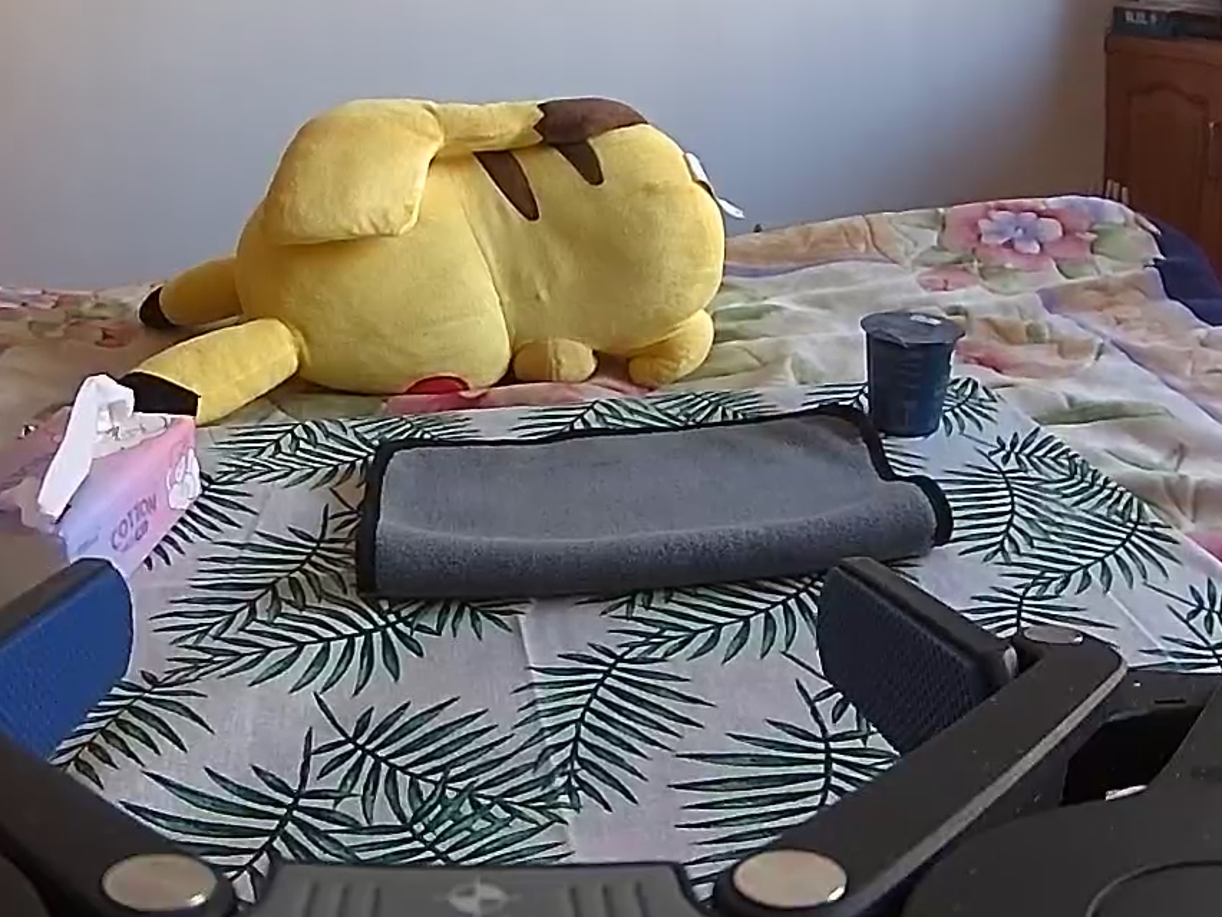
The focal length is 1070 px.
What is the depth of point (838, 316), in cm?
92.0
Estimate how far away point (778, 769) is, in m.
0.353
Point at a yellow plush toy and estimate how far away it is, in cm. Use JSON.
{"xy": [484, 243], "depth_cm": 80.1}
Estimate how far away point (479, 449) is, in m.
0.628
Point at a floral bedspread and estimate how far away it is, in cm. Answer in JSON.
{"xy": [1120, 444], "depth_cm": 64.0}
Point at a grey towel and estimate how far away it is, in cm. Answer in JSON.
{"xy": [778, 495], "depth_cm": 54.6}
